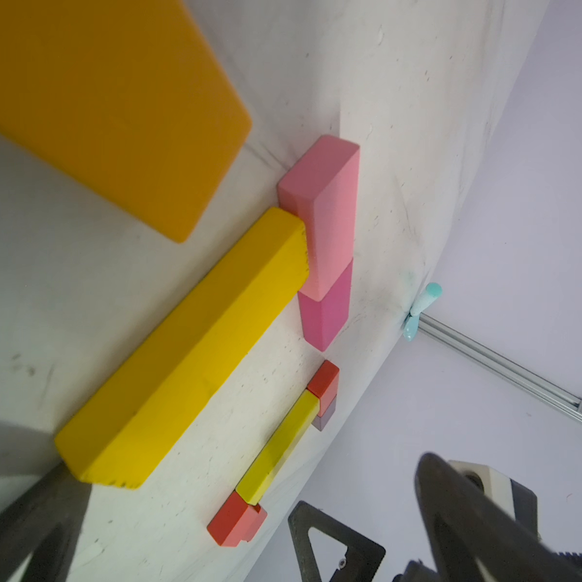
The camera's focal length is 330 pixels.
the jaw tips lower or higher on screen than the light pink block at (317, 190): Lower.
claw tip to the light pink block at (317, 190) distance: 8 cm.
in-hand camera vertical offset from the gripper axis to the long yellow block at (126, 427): Up by 2 cm.
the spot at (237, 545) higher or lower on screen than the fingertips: Lower.
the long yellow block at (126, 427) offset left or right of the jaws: Left by 3 cm.
